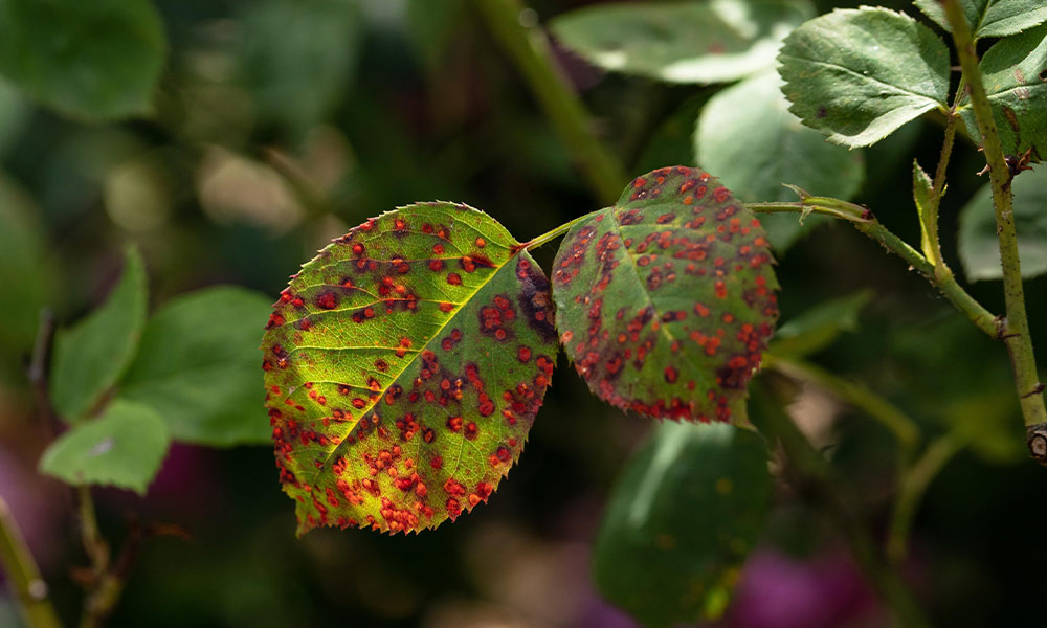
The real width of the small green leaflet located at column 406, row 369 is roughly 4 cm.
The 3D distance between the plant branch located at column 900, row 251 and the small green leaflet located at column 406, row 369 comes to 6 cm.
